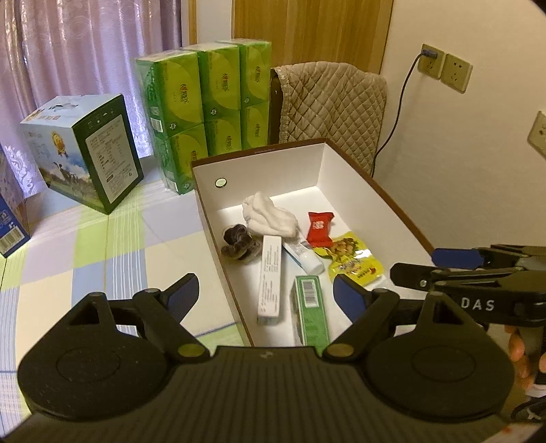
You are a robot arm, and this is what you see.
From where the picture was taken, point x=429, y=231 is about 73.0 centimetres away.
The scene depth at point x=272, y=133 is 64.3 centimetres.
Checking point x=91, y=266 against point x=365, y=73, the farther from the camera turns out to be point x=365, y=73.
The distance from the camera to point x=394, y=184 is 82.0 centimetres.
The photo places point x=351, y=265 at a depth of 37.4 centimetres.
